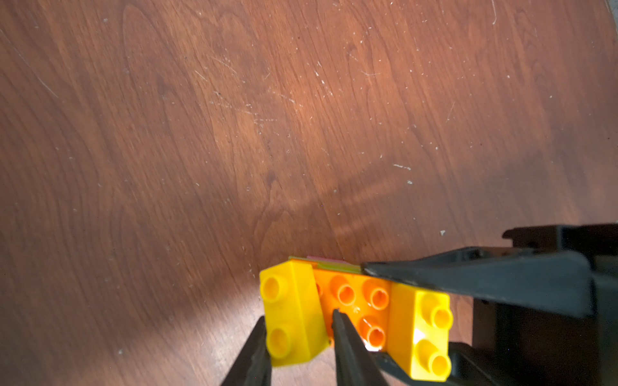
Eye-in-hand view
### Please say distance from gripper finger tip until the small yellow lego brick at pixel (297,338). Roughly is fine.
approximately 1 in

